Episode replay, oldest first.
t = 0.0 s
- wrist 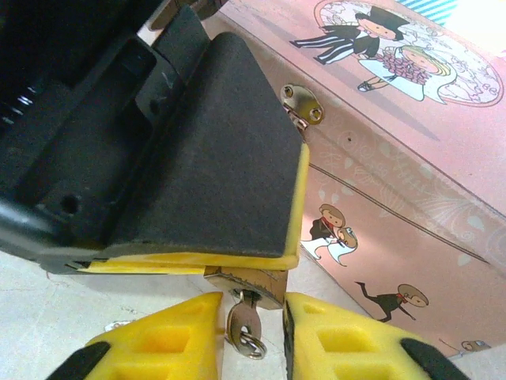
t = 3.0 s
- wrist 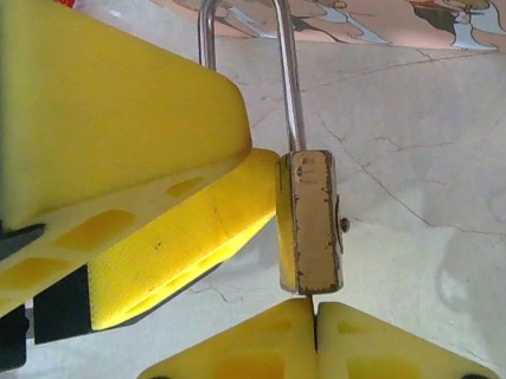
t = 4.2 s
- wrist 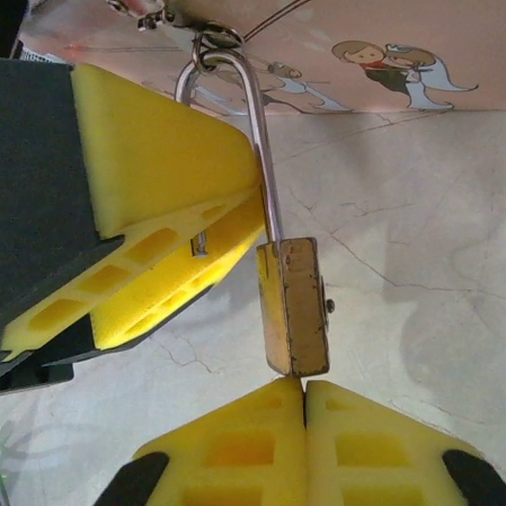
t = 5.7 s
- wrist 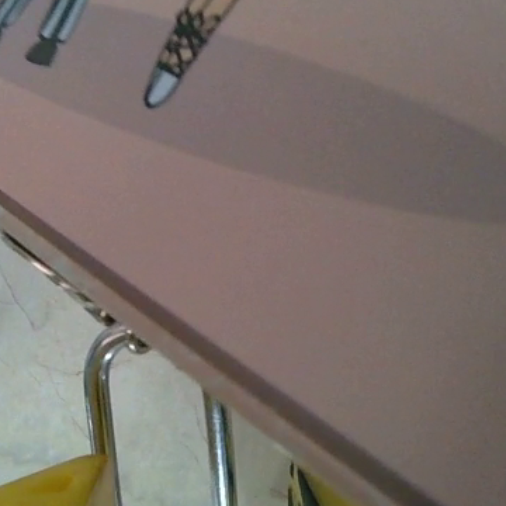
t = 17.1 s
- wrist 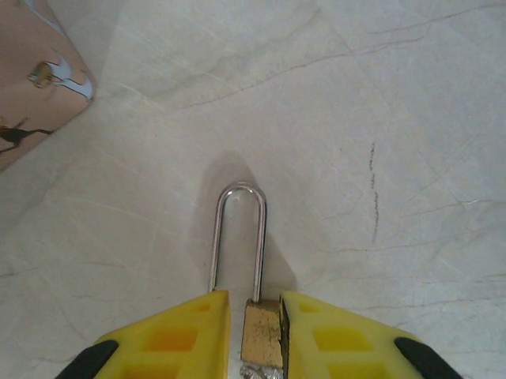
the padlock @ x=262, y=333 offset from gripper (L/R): 4 mm right
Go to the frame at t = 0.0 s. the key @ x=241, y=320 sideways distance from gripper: 4 mm left
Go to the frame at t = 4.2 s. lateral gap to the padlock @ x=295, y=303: 2 mm left
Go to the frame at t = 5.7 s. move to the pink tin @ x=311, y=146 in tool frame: 8 mm right, then 62 mm up, then 23 mm back
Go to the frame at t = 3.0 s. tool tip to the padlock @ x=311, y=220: 23 mm
